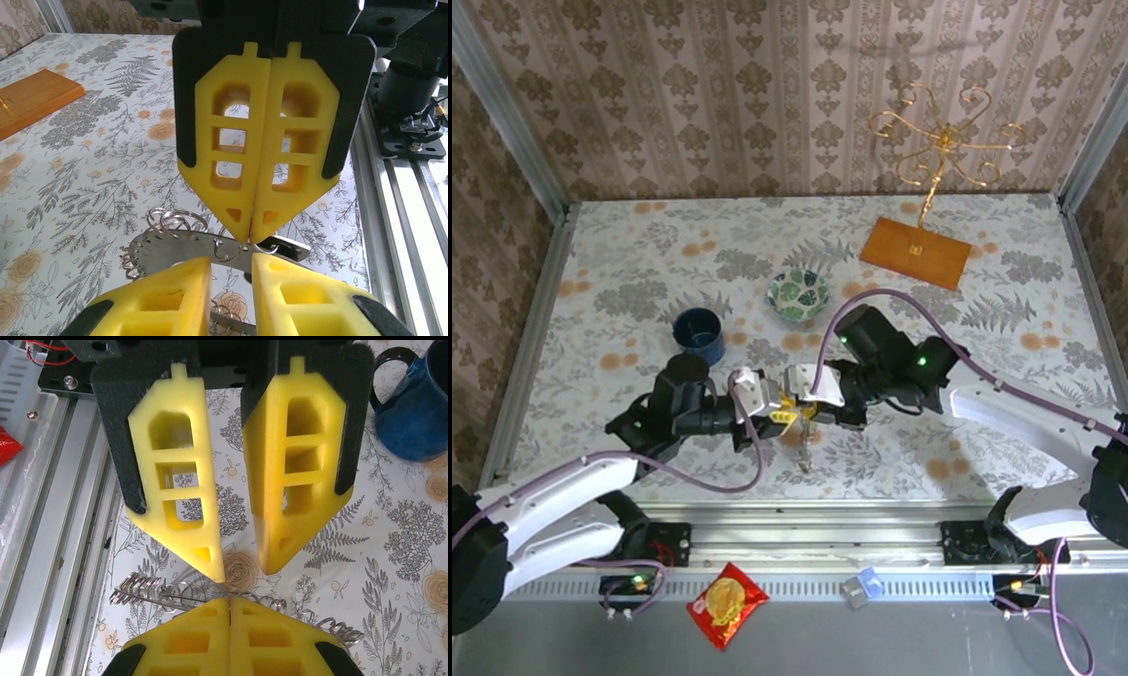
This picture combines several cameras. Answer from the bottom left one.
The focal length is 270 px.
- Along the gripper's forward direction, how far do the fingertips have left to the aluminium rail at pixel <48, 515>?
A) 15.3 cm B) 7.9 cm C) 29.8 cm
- A)
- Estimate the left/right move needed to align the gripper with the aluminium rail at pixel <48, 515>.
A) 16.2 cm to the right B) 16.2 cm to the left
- B)
